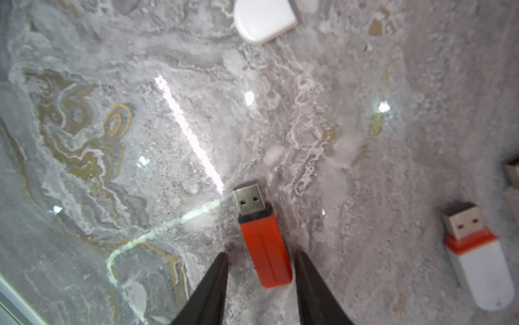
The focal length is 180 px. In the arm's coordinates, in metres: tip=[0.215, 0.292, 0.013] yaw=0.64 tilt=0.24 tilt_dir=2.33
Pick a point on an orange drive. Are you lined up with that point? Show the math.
Orange drive: pixel (262, 236)
Where the gripper would land: (260, 263)
Offset right in the image ≈ 0.002 m
Offset up in the image ≈ 0.019 m
Image right, in the arm's axes = (cos(yaw), sin(yaw)) = (cos(0.64), sin(0.64)) = (0.802, 0.597)
Image up, in the arm's axes = (-sin(yaw), cos(yaw)) = (-0.597, 0.802)
Move = offset right × image right + offset up × image up = 0.002 × (0.802, 0.597) + 0.019 × (-0.597, 0.802) = (-0.010, 0.016) m
New position = tip + move = (0.215, 0.292) + (-0.010, 0.016) = (0.205, 0.308) m
Distance to move = √((-0.010)² + 0.016²) = 0.019 m
Lined up (within 0.02 m)? 0.019 < 0.02, so yes
